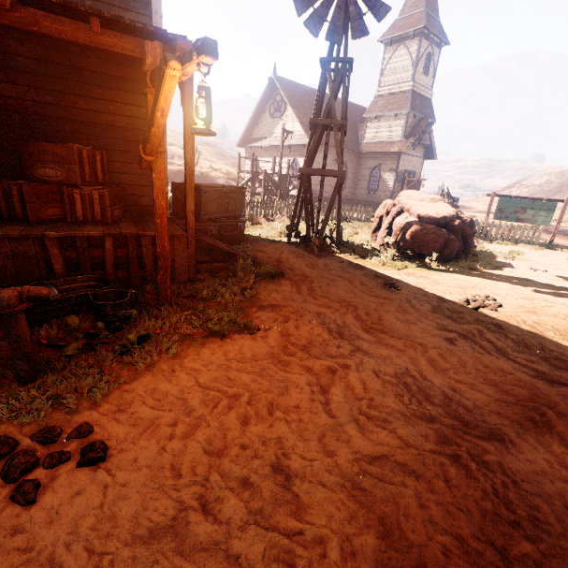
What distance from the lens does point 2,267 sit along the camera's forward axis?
4.22m

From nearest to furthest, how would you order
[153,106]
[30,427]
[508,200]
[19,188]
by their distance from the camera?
1. [30,427]
2. [153,106]
3. [19,188]
4. [508,200]

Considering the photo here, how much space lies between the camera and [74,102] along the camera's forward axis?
5434 millimetres

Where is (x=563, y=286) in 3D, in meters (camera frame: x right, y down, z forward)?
(7.37, 0.08, 7.99)

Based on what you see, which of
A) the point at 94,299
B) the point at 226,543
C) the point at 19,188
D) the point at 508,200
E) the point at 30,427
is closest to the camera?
the point at 226,543

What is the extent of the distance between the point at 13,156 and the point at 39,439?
547 centimetres

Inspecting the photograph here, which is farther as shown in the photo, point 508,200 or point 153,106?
point 508,200

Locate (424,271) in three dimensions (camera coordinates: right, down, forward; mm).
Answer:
(3835, -329, 8243)

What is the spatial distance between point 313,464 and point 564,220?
180ft

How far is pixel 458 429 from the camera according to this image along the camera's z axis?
276cm

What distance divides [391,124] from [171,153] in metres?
29.7

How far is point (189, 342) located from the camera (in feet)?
12.2

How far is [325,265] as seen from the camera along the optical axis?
309 inches

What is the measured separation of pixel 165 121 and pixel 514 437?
15.4 ft

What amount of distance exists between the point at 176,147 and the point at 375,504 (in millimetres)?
56496

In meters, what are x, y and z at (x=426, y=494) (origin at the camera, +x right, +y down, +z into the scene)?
(1.02, 1.51, 2.15)

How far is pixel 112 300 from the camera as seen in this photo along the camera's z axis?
4178mm

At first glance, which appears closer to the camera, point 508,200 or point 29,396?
point 29,396

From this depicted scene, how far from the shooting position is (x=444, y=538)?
1862 mm

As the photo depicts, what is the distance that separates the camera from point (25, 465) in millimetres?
1997

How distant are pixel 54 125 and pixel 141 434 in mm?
5901

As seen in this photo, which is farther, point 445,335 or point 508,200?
point 508,200

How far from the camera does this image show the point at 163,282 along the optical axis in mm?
4374
